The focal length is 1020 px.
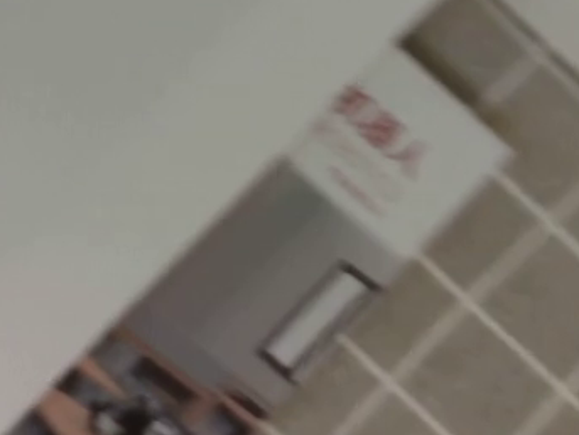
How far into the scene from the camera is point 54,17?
0.329 metres

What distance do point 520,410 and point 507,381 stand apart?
0.011m

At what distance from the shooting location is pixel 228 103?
34.0 cm

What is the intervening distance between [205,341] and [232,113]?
0.077 meters

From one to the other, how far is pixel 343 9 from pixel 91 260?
11.9 cm

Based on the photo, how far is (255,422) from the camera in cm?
34.3

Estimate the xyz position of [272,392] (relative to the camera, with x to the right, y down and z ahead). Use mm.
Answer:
(-6, 59, 344)

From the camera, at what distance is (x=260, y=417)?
0.343m

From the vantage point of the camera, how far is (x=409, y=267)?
0.363 m

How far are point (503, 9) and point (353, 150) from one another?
0.075 meters

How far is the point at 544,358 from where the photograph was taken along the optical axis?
36.6 cm

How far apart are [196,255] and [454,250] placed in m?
0.093

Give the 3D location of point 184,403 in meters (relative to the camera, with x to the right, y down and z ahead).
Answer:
(-0.035, 0.062, 0.339)

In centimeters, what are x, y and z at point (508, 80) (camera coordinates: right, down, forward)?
(7.8, -4.9, 37.1)

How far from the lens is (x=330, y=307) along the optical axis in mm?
349

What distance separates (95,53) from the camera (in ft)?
1.087

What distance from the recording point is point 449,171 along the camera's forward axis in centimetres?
35.7

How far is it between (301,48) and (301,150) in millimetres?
35
